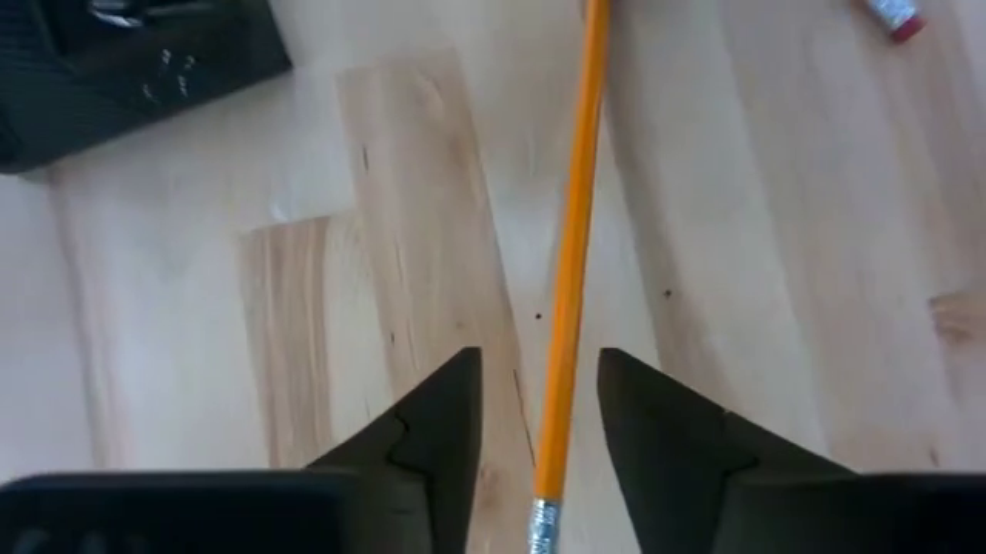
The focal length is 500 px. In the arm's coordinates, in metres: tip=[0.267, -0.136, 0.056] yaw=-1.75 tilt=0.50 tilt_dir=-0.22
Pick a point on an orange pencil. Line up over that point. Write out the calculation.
Orange pencil: pixel (566, 299)
Going straight down, the gripper lands at: (526, 366)
Error right in the picture ~ 0.012 m
Error up in the picture ~ 0.022 m
Picture right, in the arm's axes = (cos(yaw), sin(yaw)) = (cos(-1.75), sin(-1.75)) = (-0.178, -0.984)
Picture up, in the arm's axes = (-sin(yaw), cos(yaw)) = (0.984, -0.178)
Move = error right * picture right + error up * picture up = 0.012 * (-0.178, -0.984) + 0.022 * (0.984, -0.178) = (0.020, -0.016) m
Target = tip + move = (0.267, -0.136) + (0.020, -0.016) = (0.287, -0.152) m
Distance to move = sqrt(0.020**2 + (-0.016)**2) = 0.026 m
Lined up already (within 0.02 m)? 0.026 >= 0.02, so no
